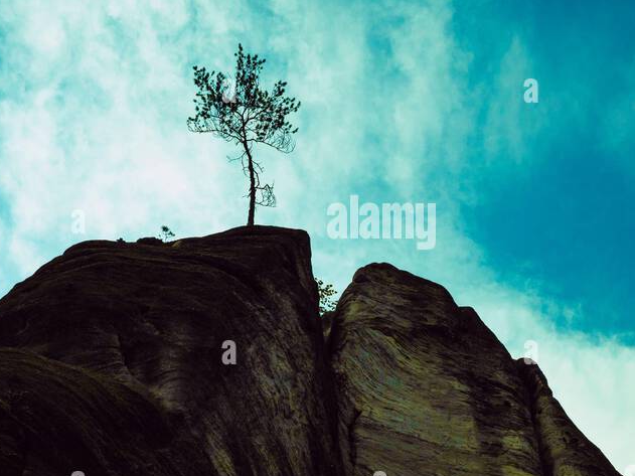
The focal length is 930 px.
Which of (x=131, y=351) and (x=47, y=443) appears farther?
(x=131, y=351)

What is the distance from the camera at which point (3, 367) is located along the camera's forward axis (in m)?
12.0

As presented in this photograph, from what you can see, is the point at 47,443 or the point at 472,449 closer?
the point at 47,443

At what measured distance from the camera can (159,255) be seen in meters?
18.2

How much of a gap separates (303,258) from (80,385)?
1027 centimetres

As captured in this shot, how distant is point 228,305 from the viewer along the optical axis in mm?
16884

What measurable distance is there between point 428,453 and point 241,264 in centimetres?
606

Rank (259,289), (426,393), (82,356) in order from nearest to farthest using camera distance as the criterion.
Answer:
1. (82,356)
2. (259,289)
3. (426,393)

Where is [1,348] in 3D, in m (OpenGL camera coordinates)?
(-4.36, -1.54, -13.15)

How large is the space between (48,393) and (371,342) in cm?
1299

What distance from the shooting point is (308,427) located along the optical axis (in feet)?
56.6

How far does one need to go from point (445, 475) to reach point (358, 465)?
6.61 feet

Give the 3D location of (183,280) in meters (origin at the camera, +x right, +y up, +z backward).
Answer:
(-2.43, -0.78, -17.16)

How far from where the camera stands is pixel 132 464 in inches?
465

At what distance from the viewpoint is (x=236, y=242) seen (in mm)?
20097

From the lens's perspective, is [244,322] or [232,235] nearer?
[244,322]

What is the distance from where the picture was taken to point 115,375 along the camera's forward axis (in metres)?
14.3

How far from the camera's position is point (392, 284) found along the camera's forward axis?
27.1m

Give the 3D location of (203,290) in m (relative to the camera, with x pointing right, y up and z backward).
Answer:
(-2.04, -0.95, -16.94)

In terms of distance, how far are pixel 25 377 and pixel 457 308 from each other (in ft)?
55.3

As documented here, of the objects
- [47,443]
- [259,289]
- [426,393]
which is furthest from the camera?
[426,393]

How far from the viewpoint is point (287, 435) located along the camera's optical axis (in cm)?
1620

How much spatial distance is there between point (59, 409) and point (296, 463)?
560 centimetres
